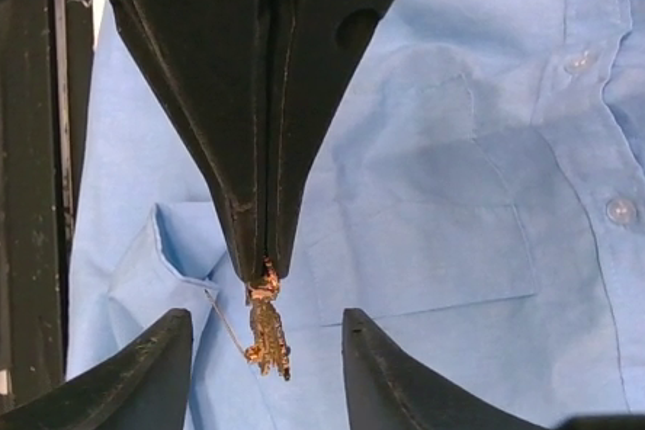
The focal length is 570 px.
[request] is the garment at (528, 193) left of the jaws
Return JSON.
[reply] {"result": false}
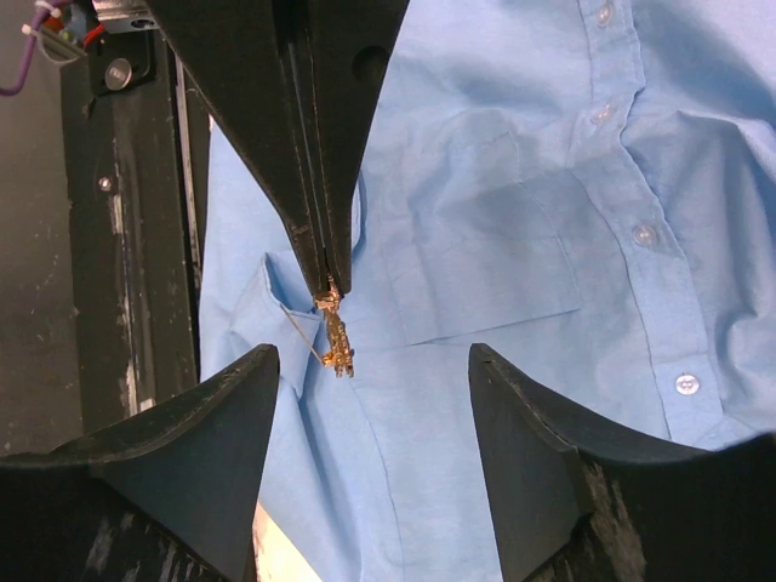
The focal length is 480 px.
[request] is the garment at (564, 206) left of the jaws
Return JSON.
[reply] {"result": false}
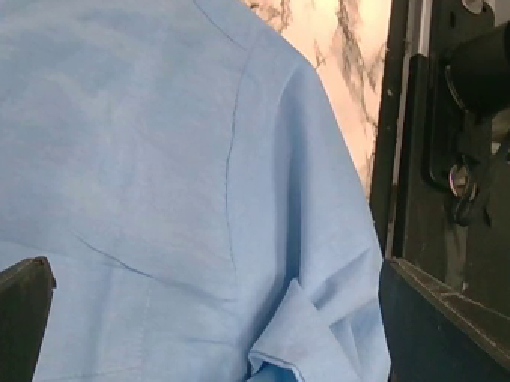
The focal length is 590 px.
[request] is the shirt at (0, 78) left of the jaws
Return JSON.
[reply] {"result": true}
